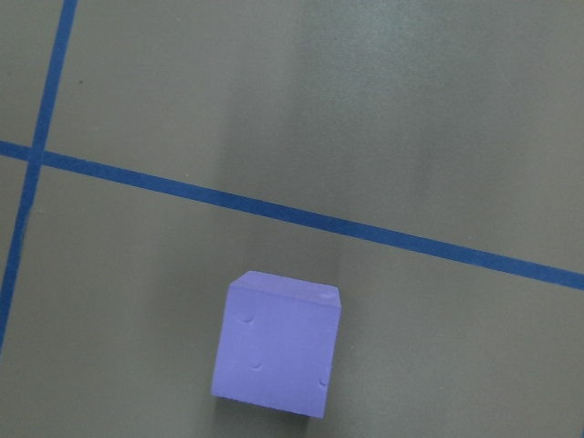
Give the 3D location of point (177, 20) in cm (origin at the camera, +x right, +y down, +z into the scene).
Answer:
(-7.8, -13.5, 28.7)

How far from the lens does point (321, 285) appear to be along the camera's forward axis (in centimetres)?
27.8

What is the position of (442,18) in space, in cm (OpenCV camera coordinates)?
(9.8, -13.0, 27.6)

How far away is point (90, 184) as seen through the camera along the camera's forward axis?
0.957 feet

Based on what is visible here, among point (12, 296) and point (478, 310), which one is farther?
point (12, 296)

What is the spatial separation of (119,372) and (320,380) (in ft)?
0.50

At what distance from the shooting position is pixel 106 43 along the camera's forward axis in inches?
11.44

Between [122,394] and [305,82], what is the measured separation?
0.25m

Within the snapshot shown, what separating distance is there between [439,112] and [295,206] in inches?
4.44

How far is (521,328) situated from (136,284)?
0.846 ft

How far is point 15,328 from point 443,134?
324 mm

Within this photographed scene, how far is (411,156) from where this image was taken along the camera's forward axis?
0.909 feet

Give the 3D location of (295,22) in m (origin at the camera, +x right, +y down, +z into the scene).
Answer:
(0.002, -0.131, 0.282)

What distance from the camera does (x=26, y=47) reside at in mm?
294

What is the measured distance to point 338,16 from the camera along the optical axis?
28.0 centimetres

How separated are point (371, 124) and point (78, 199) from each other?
207 millimetres

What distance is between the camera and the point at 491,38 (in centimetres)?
27.3

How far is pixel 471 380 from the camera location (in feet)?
0.90

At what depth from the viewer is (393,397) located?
278 mm
